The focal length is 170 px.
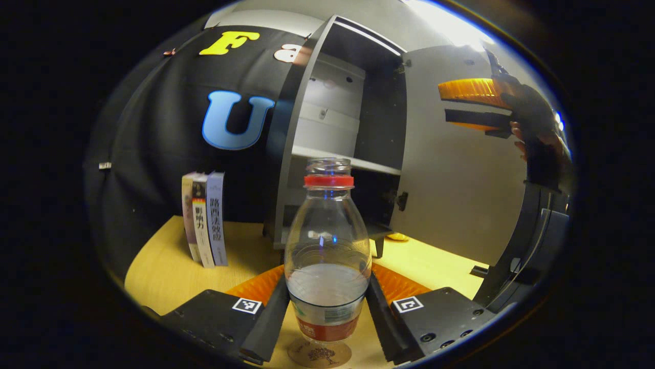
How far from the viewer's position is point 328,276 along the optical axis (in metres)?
0.087

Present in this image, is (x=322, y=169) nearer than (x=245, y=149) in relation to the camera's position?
Yes

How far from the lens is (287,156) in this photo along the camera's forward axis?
0.910 feet

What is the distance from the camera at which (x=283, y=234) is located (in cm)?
32.5

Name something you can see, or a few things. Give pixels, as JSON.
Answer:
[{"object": "water bottle", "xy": [327, 246]}, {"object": "wooden bench", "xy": [169, 266]}, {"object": "coaster", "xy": [319, 354]}]

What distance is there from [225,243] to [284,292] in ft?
1.545

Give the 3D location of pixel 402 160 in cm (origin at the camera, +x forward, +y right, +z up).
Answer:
(45.9, 23.5, 9.2)

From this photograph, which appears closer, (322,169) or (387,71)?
(322,169)

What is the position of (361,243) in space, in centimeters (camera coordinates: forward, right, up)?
(9.5, 2.2, -4.0)

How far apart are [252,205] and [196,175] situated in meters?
0.368

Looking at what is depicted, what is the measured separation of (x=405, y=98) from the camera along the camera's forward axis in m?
0.444

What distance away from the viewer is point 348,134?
2.108ft

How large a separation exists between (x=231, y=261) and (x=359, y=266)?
1.399 feet

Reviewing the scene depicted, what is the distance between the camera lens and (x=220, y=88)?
1.581 feet

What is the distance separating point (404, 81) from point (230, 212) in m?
0.921

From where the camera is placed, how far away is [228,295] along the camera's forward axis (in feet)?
0.214

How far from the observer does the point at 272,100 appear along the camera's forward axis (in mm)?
624

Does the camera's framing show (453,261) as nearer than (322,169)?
No
